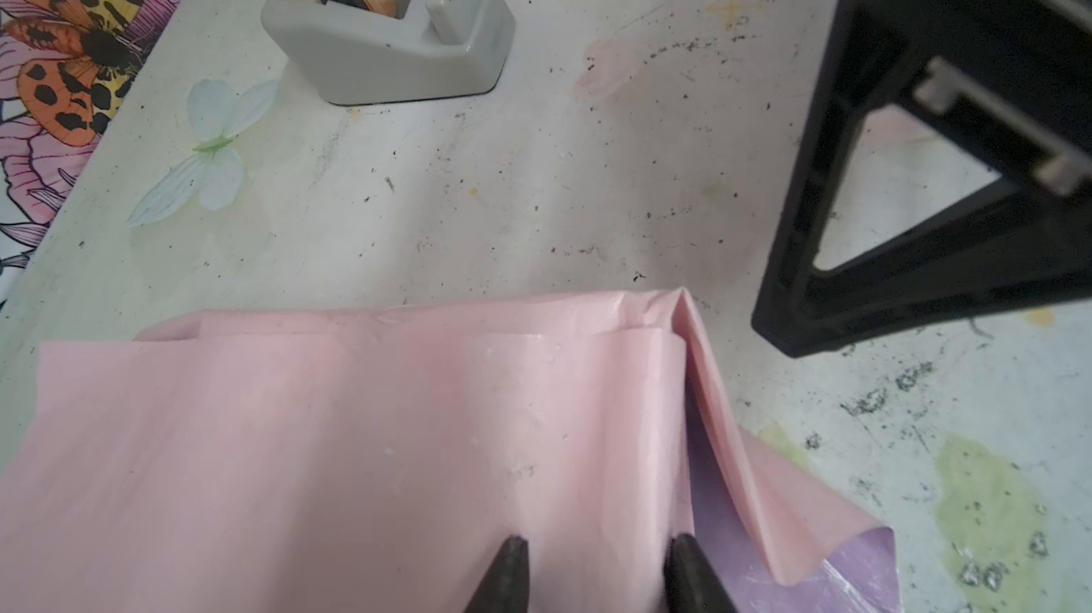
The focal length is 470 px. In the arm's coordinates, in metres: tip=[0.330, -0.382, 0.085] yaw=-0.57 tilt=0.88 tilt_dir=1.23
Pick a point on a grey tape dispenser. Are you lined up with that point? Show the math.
Grey tape dispenser: at (384, 21)
Going straight down, the gripper lands at: (597, 570)
Error right in the image ≈ -0.115 m
Error up in the image ≈ 0.218 m
Image right, in the arm's axes = (cos(yaw), sin(yaw)) = (cos(-0.57), sin(-0.57)) = (0.842, -0.540)
Image up, in the arm's axes = (-sin(yaw), cos(yaw)) = (0.540, 0.842)
Move = error right × image right + error up × image up = -0.115 × (0.842, -0.540) + 0.218 × (0.540, 0.842) = (0.021, 0.246) m
New position = tip + move = (0.330, -0.382) + (0.021, 0.246) = (0.351, -0.136) m
Distance to move = √(0.021² + 0.246²) = 0.247 m
Lined up (within 0.02 m)? 0.247 ≥ 0.02, so no
